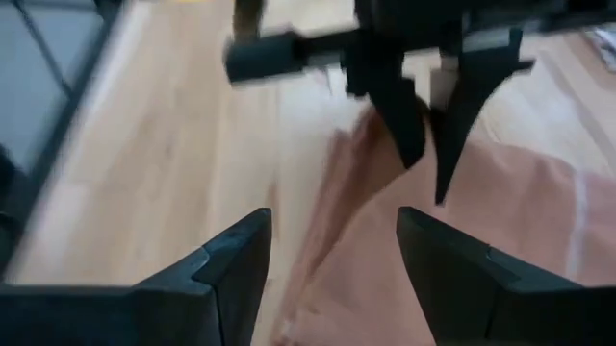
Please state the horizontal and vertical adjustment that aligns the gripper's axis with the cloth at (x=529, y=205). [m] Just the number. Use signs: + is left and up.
-0.147, -0.044
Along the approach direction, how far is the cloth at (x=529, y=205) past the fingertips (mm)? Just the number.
104
